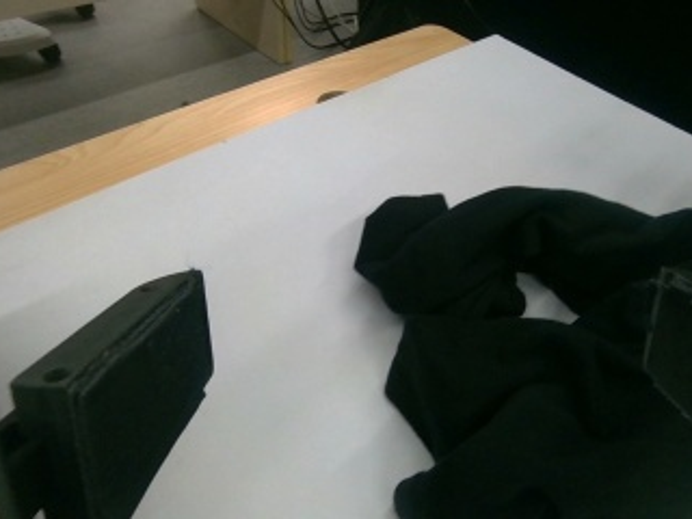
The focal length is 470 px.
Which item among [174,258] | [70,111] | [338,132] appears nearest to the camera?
[174,258]

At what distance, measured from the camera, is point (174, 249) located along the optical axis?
0.332m

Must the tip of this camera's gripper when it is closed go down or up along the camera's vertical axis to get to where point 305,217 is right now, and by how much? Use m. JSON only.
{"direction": "up", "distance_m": 0.039}

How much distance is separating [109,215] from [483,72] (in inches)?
16.65

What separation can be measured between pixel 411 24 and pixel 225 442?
4.852ft

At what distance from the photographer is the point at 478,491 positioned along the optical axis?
0.202 meters

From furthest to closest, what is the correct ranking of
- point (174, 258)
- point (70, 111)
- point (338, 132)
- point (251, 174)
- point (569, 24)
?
1. point (70, 111)
2. point (569, 24)
3. point (338, 132)
4. point (251, 174)
5. point (174, 258)

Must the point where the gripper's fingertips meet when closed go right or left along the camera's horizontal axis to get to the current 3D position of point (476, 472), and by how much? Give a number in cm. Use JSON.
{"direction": "right", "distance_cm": 4.0}

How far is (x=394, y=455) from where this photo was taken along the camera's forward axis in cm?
24.5

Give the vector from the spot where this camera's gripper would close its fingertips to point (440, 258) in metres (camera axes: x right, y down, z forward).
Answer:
(0.037, -0.007, 0.159)

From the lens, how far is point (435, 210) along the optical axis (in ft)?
1.038

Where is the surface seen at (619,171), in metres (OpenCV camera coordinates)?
(0.258, -0.083, 0.423)

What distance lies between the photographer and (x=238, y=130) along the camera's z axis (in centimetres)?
45.8

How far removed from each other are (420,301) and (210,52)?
67.83 inches

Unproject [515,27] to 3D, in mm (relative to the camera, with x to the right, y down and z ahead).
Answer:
(394, -539, 1053)

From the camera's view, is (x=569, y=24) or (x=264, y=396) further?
(x=569, y=24)

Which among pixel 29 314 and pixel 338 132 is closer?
pixel 29 314

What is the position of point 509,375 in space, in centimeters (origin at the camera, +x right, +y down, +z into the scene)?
(8.6, 6.1, 24.0)

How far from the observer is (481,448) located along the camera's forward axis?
210 millimetres

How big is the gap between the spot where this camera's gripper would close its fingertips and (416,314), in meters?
0.166

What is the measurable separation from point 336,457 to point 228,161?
0.854 ft

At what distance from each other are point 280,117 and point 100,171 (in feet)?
0.560

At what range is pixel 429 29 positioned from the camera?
2.085ft

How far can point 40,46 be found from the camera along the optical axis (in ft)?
4.983

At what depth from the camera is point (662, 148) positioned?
0.455 metres

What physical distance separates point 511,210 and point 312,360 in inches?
5.80

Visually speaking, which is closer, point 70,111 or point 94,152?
point 94,152
